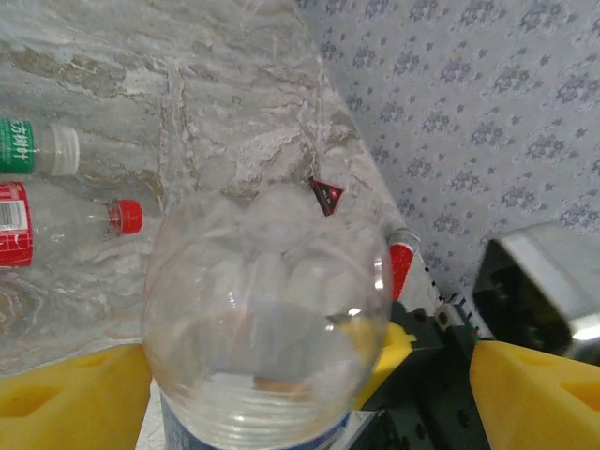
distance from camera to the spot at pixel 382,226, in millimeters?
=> approximately 605mm
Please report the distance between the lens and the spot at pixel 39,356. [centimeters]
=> approximately 27.2cm
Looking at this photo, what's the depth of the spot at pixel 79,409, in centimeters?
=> approximately 6.6cm
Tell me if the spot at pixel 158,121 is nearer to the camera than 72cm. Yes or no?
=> yes
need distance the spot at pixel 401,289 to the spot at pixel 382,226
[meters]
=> approximately 0.119m
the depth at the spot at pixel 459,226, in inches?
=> approximately 26.3in
